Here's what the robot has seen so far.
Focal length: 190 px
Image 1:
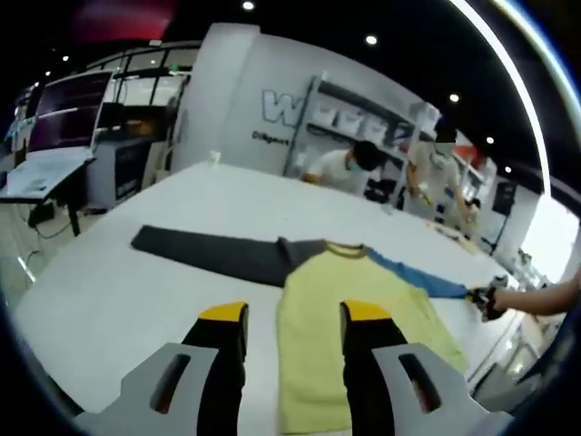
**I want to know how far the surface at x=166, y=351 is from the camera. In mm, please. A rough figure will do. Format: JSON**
{"value_mm": 50}

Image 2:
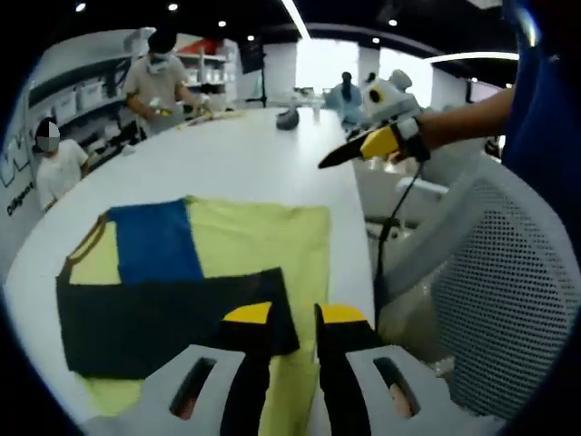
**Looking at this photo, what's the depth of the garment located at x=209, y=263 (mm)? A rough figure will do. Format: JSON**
{"value_mm": 201}

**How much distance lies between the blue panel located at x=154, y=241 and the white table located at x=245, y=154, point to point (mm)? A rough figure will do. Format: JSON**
{"value_mm": 350}

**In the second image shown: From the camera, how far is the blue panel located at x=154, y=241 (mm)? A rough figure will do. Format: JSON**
{"value_mm": 219}

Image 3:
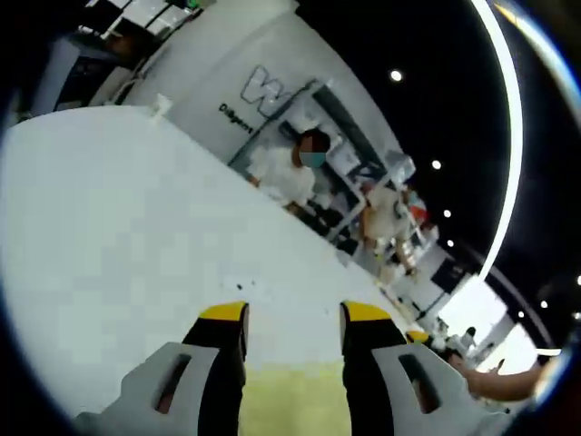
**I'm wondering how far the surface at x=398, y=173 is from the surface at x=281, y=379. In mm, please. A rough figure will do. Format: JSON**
{"value_mm": 2849}

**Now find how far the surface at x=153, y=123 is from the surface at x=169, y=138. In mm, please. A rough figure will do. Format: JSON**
{"value_mm": 100}

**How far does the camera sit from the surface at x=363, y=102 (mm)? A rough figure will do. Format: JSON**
{"value_mm": 2341}

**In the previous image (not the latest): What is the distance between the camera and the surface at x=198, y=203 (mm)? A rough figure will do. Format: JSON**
{"value_mm": 300}

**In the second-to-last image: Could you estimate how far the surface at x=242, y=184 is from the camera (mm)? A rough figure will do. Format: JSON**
{"value_mm": 353}

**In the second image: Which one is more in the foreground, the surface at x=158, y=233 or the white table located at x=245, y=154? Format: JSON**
{"value": "surface at x=158, y=233"}

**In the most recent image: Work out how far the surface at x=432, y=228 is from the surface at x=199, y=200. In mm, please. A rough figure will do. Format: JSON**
{"value_mm": 5351}

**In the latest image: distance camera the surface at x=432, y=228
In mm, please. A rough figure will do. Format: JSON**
{"value_mm": 4122}

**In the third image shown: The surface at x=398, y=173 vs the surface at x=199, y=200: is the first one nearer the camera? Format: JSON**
{"value": false}

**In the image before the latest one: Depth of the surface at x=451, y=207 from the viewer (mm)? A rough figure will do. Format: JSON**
{"value_mm": 121}

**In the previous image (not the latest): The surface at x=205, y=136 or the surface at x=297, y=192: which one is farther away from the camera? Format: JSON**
{"value": "surface at x=205, y=136"}

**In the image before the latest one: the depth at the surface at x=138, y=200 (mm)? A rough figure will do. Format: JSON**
{"value_mm": 313}

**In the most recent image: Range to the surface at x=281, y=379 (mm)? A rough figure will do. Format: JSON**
{"value_mm": 170}

